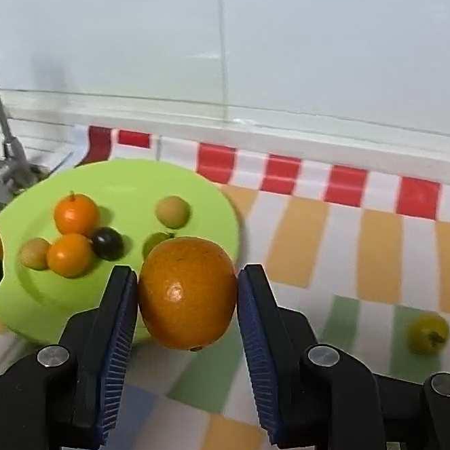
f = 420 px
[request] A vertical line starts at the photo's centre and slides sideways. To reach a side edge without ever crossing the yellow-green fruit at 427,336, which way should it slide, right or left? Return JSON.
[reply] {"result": "left"}
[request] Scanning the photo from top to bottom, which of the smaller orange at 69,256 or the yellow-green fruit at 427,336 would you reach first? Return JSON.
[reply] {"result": "the smaller orange"}
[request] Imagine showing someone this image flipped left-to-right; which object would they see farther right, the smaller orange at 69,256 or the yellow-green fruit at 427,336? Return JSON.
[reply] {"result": "the smaller orange"}
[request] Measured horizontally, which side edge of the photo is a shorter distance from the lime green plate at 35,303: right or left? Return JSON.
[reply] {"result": "left"}
